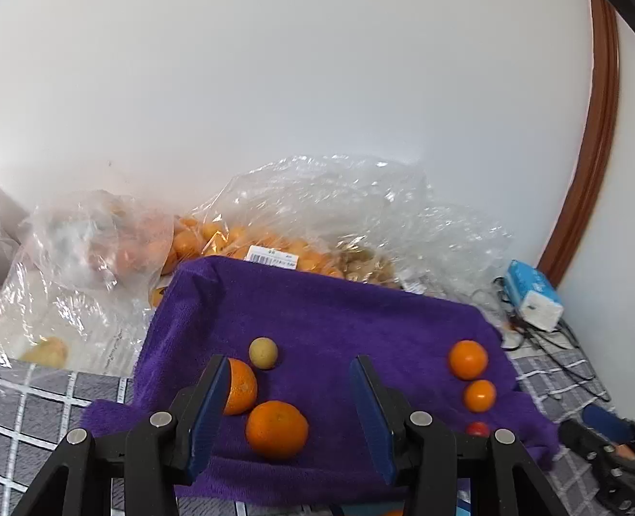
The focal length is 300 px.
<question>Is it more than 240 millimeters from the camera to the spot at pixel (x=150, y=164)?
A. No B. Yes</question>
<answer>B.</answer>
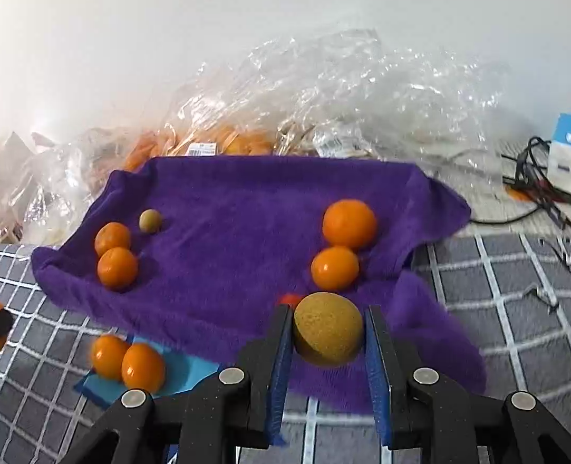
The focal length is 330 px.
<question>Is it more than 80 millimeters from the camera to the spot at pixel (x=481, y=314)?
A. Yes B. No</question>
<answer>A.</answer>
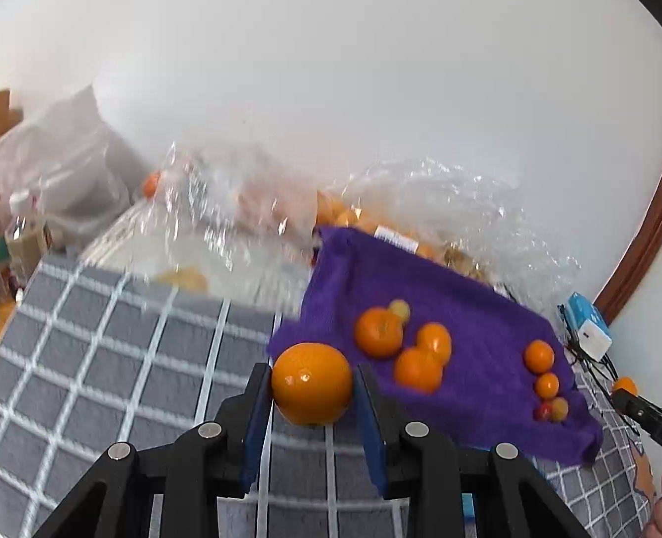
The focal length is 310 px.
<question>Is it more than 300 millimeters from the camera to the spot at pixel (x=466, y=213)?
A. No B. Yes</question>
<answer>B.</answer>
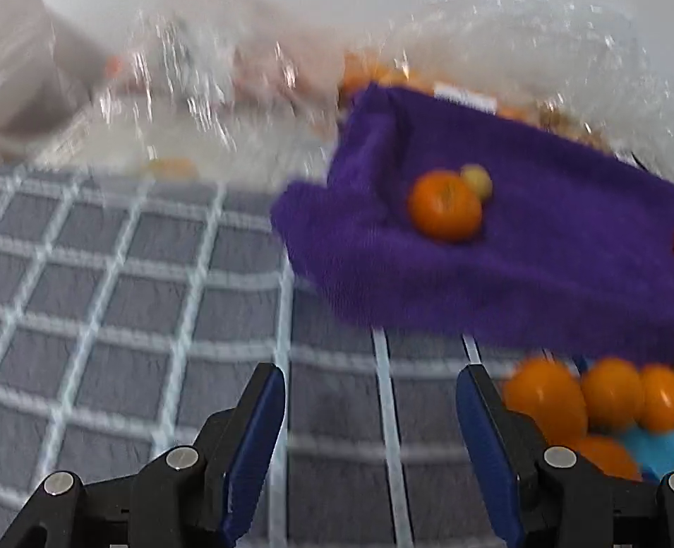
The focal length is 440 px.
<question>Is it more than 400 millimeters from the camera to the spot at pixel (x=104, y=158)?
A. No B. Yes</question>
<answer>A.</answer>
